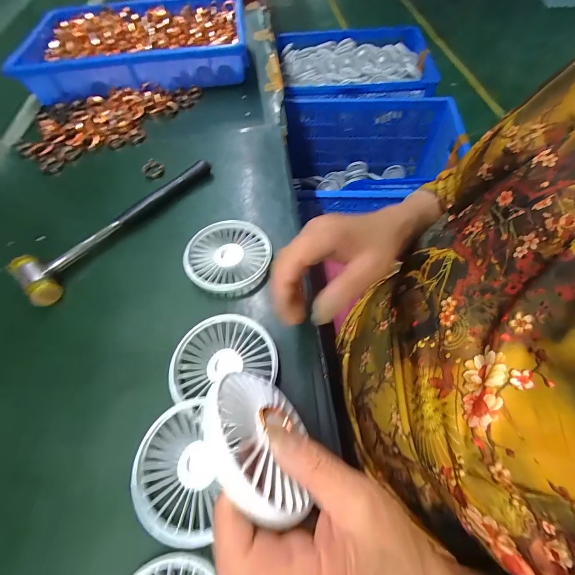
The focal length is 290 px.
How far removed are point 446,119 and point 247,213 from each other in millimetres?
1107

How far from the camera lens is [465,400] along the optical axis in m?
0.193

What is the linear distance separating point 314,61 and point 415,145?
1.932 feet

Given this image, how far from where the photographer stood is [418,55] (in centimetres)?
117.6

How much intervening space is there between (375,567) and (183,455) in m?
0.150

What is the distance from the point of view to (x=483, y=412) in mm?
179

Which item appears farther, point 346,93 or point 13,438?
point 346,93

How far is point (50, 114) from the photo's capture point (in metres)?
0.468

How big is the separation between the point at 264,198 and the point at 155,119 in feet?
0.775

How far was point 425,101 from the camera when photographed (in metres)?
1.012

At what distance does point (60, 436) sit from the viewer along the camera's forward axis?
10.63 inches

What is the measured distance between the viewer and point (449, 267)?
0.227 metres

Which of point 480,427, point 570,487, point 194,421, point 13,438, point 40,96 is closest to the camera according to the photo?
point 570,487

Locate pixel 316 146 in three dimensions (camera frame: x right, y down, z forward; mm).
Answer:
(119, -579, 1147)

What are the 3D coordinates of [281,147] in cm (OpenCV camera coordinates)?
(-0.7, -20.2, 40.7)

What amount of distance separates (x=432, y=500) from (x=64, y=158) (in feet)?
1.912

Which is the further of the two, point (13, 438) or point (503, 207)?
point (13, 438)

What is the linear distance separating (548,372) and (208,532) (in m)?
0.242

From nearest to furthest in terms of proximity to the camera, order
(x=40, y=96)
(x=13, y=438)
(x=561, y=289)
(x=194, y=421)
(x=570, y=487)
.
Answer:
(x=570, y=487) → (x=561, y=289) → (x=194, y=421) → (x=13, y=438) → (x=40, y=96)

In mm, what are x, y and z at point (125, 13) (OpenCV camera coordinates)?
(-283, -483, 498)

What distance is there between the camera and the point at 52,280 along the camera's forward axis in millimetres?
312

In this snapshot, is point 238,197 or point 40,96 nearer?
point 238,197

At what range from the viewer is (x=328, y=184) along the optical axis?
1262mm
